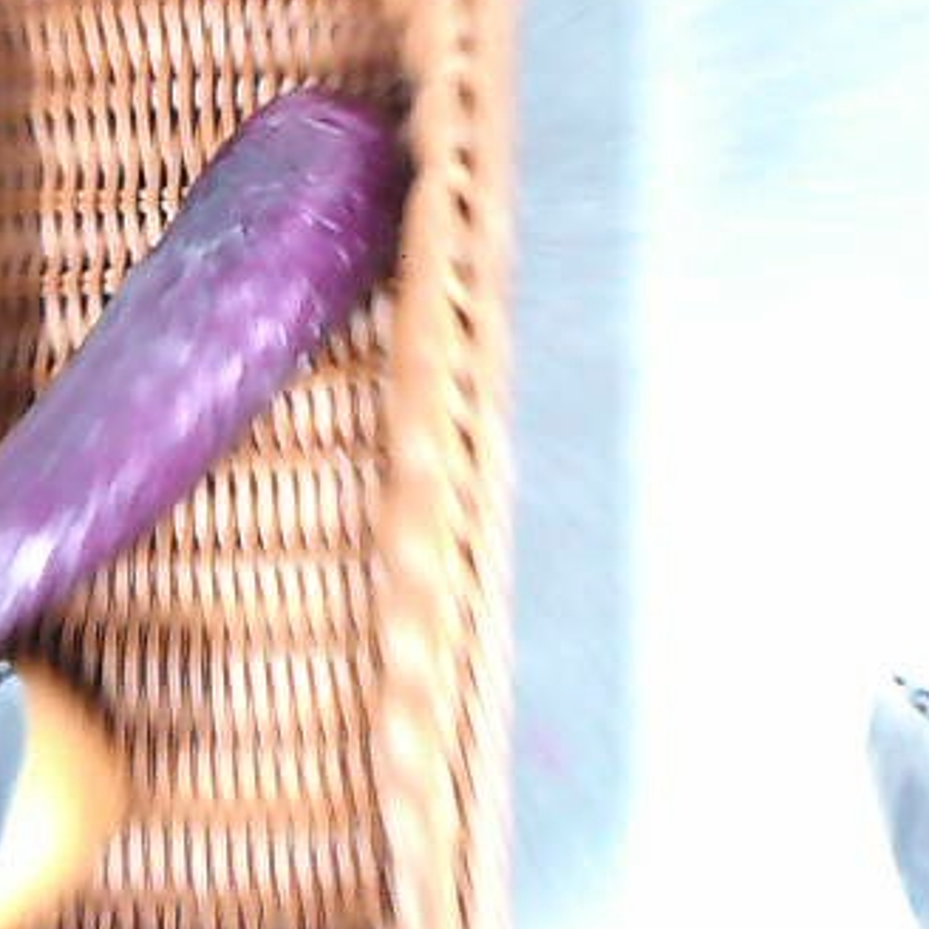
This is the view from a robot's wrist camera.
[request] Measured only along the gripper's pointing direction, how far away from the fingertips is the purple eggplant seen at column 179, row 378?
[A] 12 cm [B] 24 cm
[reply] A
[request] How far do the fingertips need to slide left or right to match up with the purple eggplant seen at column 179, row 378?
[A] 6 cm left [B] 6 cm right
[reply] A
